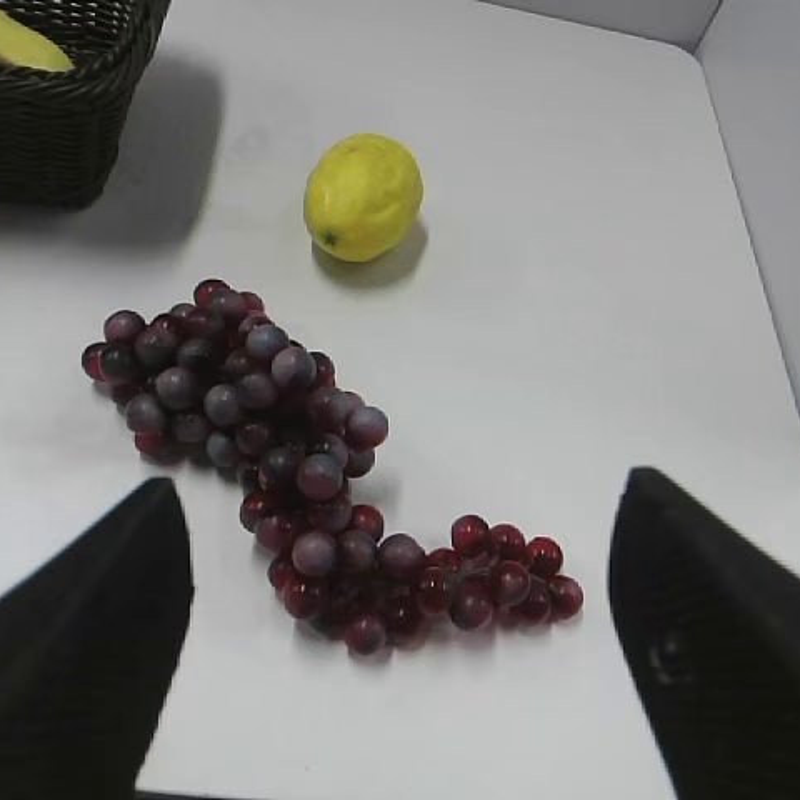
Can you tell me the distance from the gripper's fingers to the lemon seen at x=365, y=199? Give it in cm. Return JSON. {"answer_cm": 29.8}
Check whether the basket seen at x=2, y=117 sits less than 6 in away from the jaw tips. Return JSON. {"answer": false}
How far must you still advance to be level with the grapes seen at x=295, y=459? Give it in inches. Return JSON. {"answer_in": 6.7}
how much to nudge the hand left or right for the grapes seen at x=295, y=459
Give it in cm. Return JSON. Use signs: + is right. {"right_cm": -4.0}
